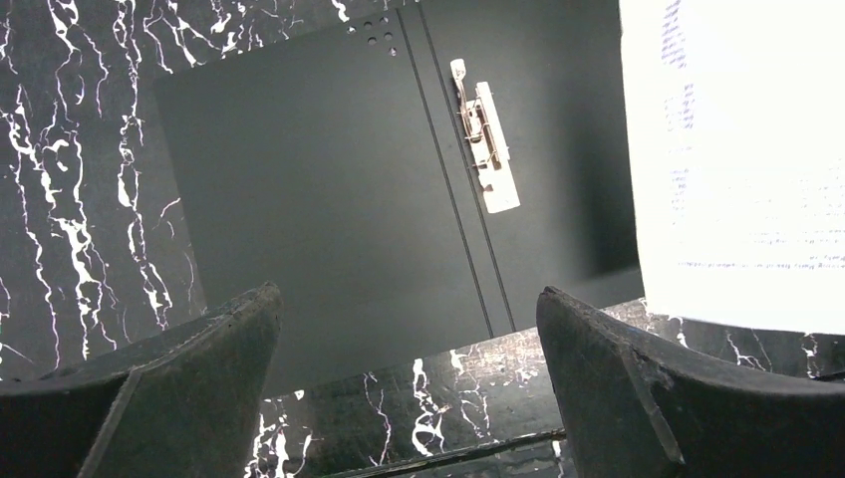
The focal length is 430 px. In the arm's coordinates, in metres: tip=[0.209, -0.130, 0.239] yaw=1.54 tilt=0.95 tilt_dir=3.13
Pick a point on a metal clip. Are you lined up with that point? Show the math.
Metal clip: pixel (482, 126)
Going straight down, the gripper lands at: (419, 281)
Offset right in the picture ≈ 0.056 m
Offset up in the picture ≈ 0.132 m
Picture right, in the arm's axes = (cos(yaw), sin(yaw)) = (cos(1.54), sin(1.54)) = (0.031, 1.000)
Picture up, in the arm's axes = (-sin(yaw), cos(yaw)) = (-1.000, 0.031)
Move = offset right × picture right + offset up × picture up = 0.056 × (0.031, 1.000) + 0.132 × (-1.000, 0.031) = (-0.130, 0.060) m
New position = tip + move = (0.209, -0.130) + (-0.130, 0.060) = (0.079, -0.070) m
Distance to move = √((-0.130)² + 0.060²) = 0.143 m
Lined up (within 0.02 m)? 0.143 ≥ 0.02, so no
